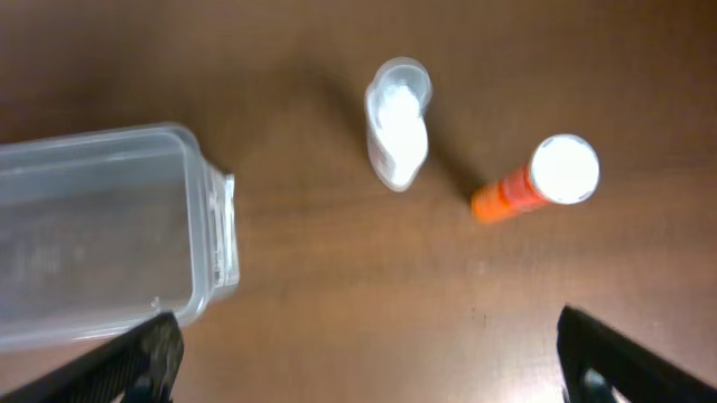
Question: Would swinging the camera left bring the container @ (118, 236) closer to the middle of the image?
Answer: yes

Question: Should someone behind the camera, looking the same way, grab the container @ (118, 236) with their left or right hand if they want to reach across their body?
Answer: right

